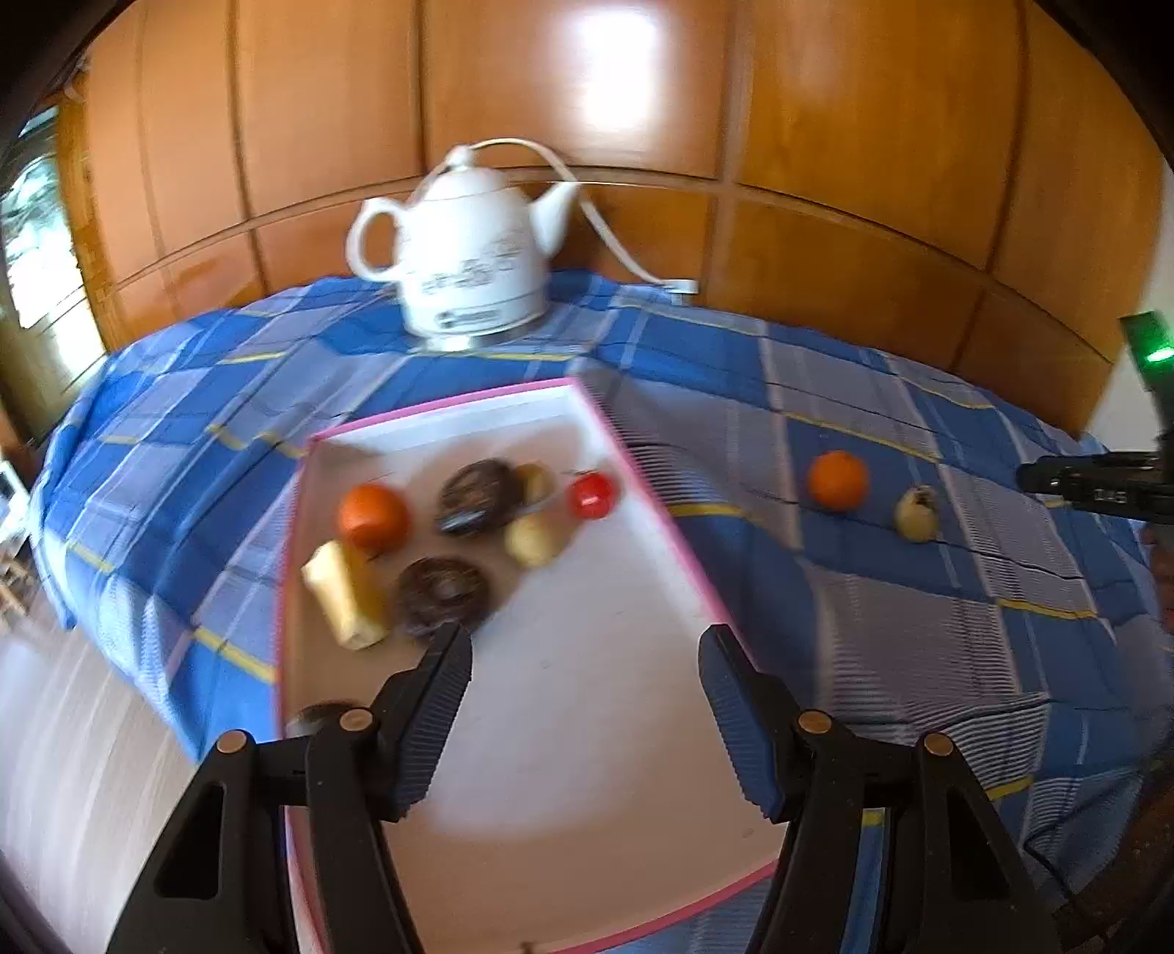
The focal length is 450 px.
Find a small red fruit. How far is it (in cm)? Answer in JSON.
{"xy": [593, 492], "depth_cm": 23.9}
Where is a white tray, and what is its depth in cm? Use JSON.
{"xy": [585, 813], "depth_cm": 14.7}
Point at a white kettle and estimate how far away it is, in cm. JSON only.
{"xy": [475, 246], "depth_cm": 33.8}
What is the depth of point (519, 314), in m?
0.405
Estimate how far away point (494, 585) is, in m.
0.219
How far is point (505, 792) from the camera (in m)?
0.152
